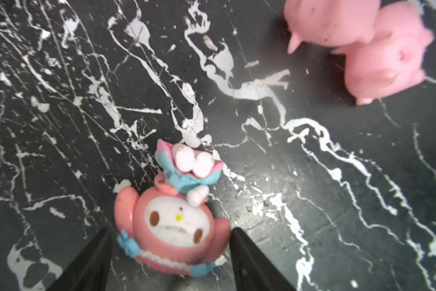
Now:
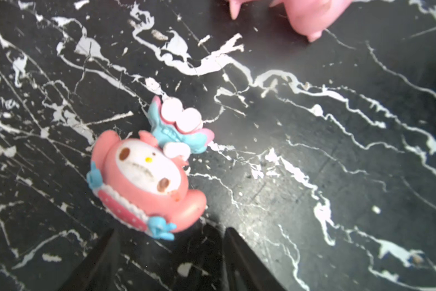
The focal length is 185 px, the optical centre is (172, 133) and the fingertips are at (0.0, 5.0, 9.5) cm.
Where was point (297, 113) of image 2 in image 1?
[316, 169]
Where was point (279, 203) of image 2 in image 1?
[268, 243]
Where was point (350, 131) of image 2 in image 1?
[360, 205]
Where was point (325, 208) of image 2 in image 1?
[307, 264]
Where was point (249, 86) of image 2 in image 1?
[280, 126]
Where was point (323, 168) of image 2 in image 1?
[320, 229]
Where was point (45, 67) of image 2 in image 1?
[93, 38]
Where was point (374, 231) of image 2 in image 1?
out of view
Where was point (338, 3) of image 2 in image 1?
[403, 81]
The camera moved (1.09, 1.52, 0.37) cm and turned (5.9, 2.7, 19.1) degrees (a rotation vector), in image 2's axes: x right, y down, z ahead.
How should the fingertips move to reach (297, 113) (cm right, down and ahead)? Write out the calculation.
In image 1: (316, 169)
Lens distortion: small, but non-square pixels can throw off triangulation
Depth by eye ≈ 11.6 cm
Right of the camera = (x − centre x) × depth ÷ focal length = (297 − 172) × 11.6 ÷ 185 = 7.8 cm
Down from the camera = (y − centre y) × depth ÷ focal length = (113 − 133) × 11.6 ÷ 185 = -1.3 cm
From the fingertips = (right, down, depth) − fingertips = (7.8, -1.3, 11.6) − (0.0, 5.0, 9.5) = (7.8, -6.3, 2.1) cm
Between the fingers? no
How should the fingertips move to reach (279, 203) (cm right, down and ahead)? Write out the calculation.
In image 1: (268, 243)
Lens distortion: small
Without the rotation = (268, 243) rotated by (-5.9, -2.7, -19.1) degrees = (297, 228)
Shift in y = 228 − 203 = 25 px
Pixels from centre = 228 − 133 = 95 px
Depth = (focal length × move down − pixels from centre × move ahead) ÷ shift = (185 × 1.52 − 95 × 0.37) ÷ 25 = (281.2 − 35.15) ÷ 25 = 246.05 ÷ 25 = 9.8 cm
Right of the camera ≈ 5.7 cm
Down from the camera ≈ 3.5 cm
From the fingertips = (right, down, depth) − fingertips = (5.7, 3.5, 9.8) − (0.0, 5.0, 9.5) = (5.7, -1.5, 0.3) cm
Between the fingers? no
